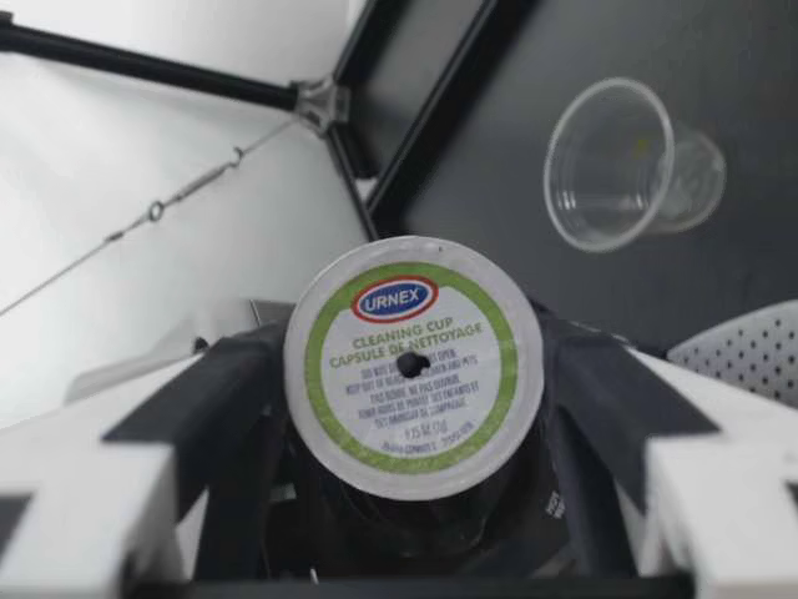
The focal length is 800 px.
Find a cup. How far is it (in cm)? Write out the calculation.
Pixel: (630, 174)
Edges: (558, 122), (685, 229)
Apparent size = sqrt((685 - 558)**2 + (229 - 122)**2) = 166 px
Real size ~ 9.4 cm
Depth = focal length * real size / apparent size = 800 * 9.4 / 166 = 45.3 cm
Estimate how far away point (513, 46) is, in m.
0.586
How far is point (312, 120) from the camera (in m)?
0.805
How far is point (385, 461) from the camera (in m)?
0.115
